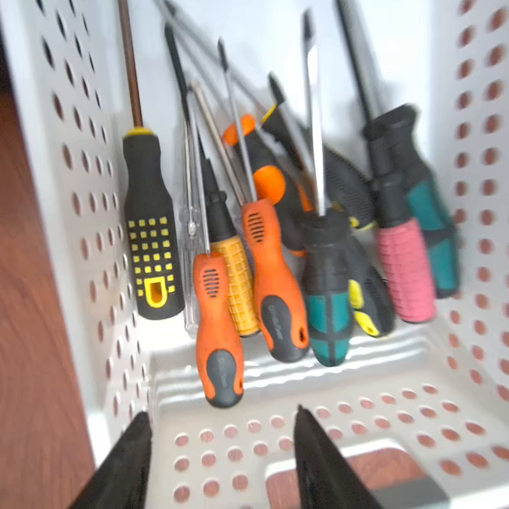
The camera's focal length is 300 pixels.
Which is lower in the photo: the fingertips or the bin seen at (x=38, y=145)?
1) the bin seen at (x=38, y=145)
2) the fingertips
2) the fingertips
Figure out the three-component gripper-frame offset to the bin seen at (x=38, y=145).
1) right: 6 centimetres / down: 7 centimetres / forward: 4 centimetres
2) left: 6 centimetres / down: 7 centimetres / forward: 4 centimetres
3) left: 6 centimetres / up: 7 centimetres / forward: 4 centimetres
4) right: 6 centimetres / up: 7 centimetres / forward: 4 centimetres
3) left: 6 centimetres / up: 7 centimetres / forward: 4 centimetres
